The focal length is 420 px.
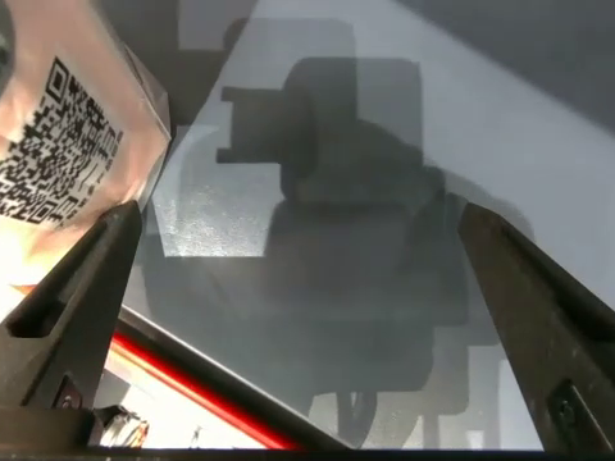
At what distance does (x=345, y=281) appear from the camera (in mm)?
135

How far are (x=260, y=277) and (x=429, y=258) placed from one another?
0.05 m

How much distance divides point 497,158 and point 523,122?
15 mm

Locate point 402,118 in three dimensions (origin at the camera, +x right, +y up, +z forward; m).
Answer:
(0.031, 0.036, 0.141)

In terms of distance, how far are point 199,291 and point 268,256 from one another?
2.4 centimetres

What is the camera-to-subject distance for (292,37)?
13.9 cm

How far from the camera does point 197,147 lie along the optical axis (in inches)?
5.27

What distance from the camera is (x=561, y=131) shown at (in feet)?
0.48

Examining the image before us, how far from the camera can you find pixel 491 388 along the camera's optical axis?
13.7cm

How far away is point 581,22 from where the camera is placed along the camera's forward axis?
0.489ft

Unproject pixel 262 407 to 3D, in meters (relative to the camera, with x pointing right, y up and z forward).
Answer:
(-0.014, -0.055, 0.131)

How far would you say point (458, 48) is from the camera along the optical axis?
0.14 meters

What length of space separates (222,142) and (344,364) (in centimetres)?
8.0

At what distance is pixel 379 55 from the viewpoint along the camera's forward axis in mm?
142

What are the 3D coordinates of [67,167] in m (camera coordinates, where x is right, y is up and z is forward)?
(-0.055, 0.014, 0.092)

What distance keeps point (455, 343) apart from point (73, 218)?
11.8 centimetres

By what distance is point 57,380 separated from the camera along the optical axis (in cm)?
7.0

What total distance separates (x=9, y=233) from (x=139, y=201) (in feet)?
0.14
